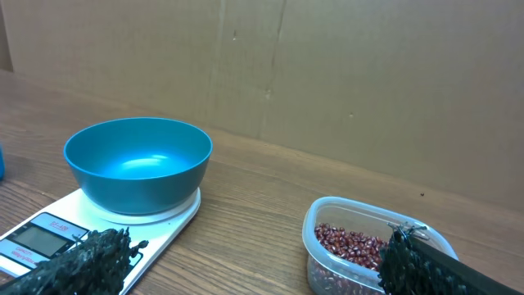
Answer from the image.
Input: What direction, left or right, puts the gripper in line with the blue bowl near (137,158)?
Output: left
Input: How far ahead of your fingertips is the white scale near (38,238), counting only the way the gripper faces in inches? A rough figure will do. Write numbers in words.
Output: five inches
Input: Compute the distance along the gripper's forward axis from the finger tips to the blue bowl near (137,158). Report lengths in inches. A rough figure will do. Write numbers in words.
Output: eleven inches
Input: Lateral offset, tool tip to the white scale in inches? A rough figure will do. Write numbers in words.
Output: left by nine inches
